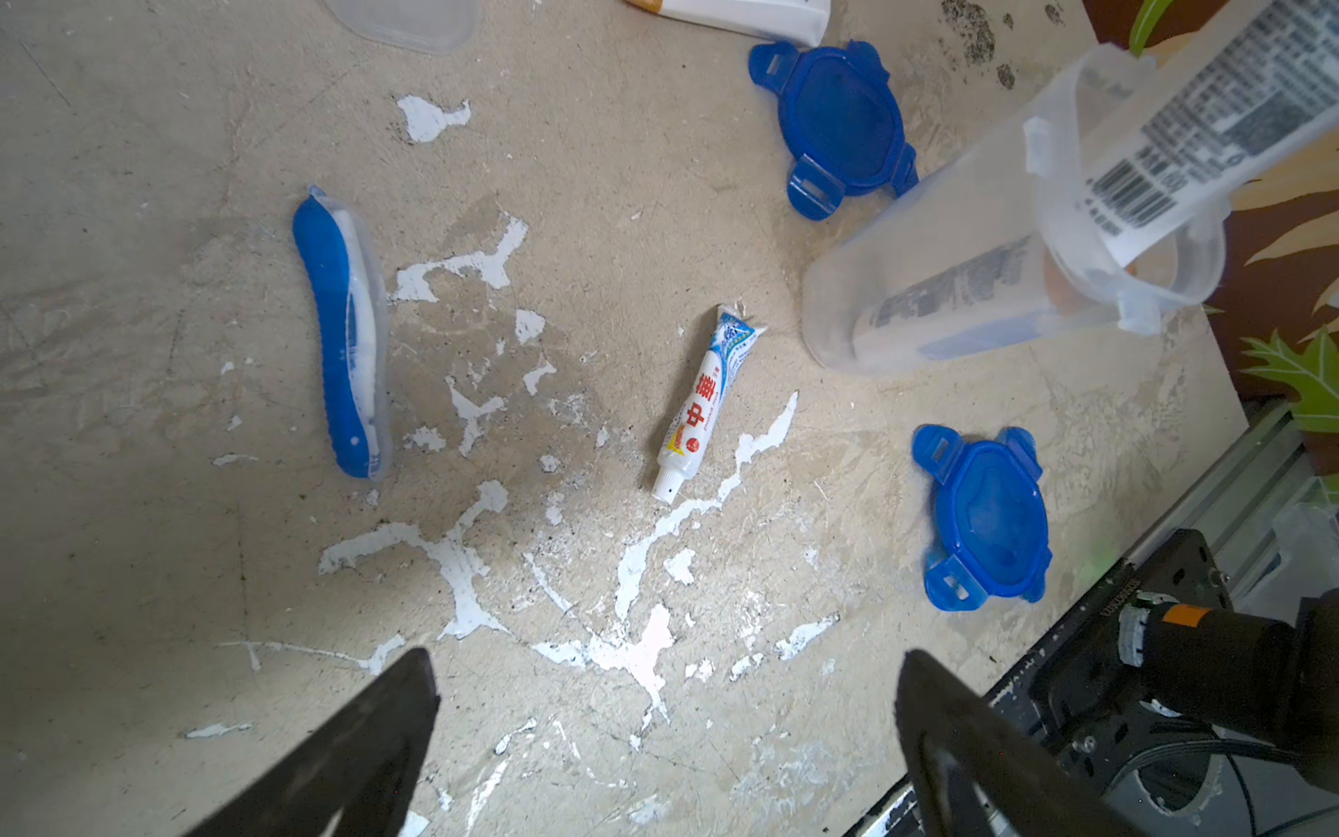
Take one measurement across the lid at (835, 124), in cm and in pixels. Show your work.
True size: about 8.7 cm
Edge pixels: (812, 49), (858, 196)
Size in pixels = sqrt((858 - 812)^2 + (196 - 49)^2) = 154 px
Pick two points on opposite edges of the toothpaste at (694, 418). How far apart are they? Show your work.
True size: about 9.3 cm
Edge pixels: (658, 499), (741, 318)
Size in pixels = sqrt((741 - 658)^2 + (499 - 318)^2) = 199 px
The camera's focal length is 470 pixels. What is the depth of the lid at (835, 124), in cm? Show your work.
Distance = focal length * true size / size in pixels = 470 * 8.7 / 154 = 26.6 cm
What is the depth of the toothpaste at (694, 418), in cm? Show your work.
Distance = focal length * true size / size in pixels = 470 * 9.3 / 199 = 22.0 cm
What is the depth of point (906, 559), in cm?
27.0
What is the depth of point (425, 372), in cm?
20.0
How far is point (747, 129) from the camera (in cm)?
27.0
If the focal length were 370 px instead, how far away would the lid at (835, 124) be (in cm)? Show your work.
Distance = focal length * true size / size in pixels = 370 * 8.7 / 154 = 20.9 cm
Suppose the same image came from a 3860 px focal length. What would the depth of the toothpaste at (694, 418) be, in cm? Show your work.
Distance = focal length * true size / size in pixels = 3860 * 9.3 / 199 = 180.4 cm
